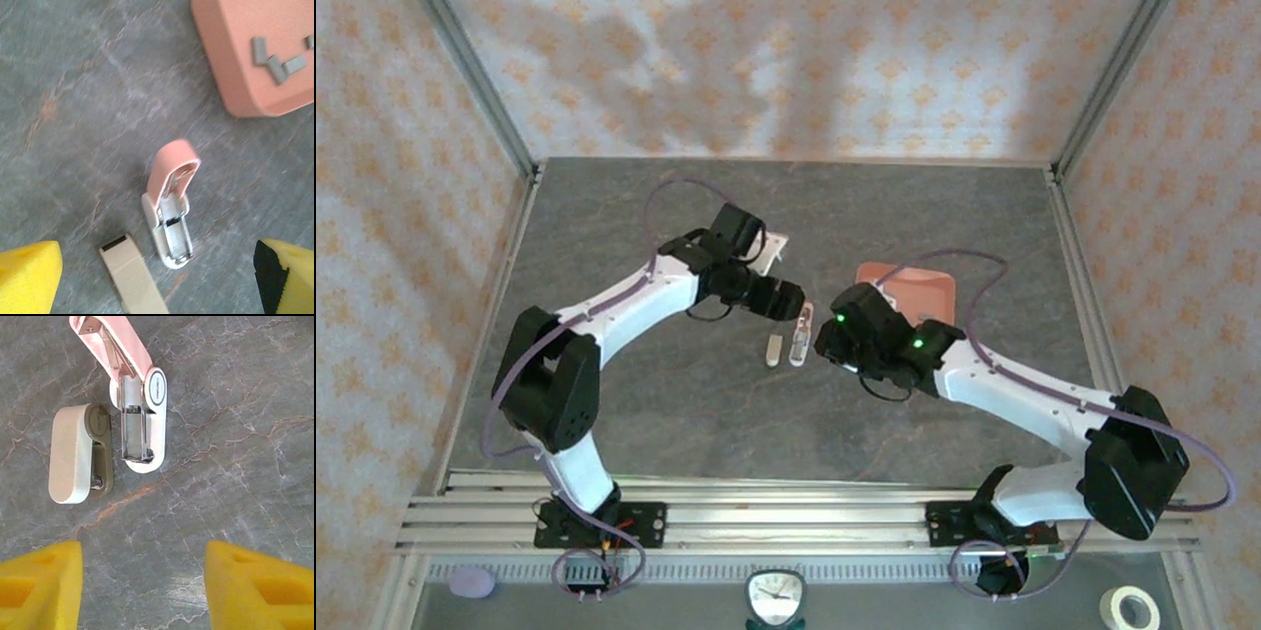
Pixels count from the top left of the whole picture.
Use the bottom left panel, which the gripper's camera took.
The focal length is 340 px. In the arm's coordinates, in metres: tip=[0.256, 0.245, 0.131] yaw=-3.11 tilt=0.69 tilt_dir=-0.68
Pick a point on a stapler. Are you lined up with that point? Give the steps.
Stapler: at (138, 411)
Going straight down, the gripper lands at: (251, 487)
Error right in the picture: about -0.063 m
Error up in the picture: about 0.044 m
Picture right, in the arm's axes = (cos(yaw), sin(yaw)) = (cos(-3.11), sin(-3.11)) = (-1.000, -0.032)
Picture up, in the arm's axes = (-sin(yaw), cos(yaw)) = (0.032, -1.000)
Move = error right * picture right + error up * picture up = -0.063 * (-1.000, -0.032) + 0.044 * (0.032, -1.000) = (0.064, -0.042) m
Goal = tip + move = (0.256, 0.245) + (0.064, -0.042) = (0.320, 0.203) m
Distance to move = sqrt(0.064^2 + (-0.042)^2) = 0.077 m
Lined up (within 0.02 m)? 0.077 >= 0.02, so no
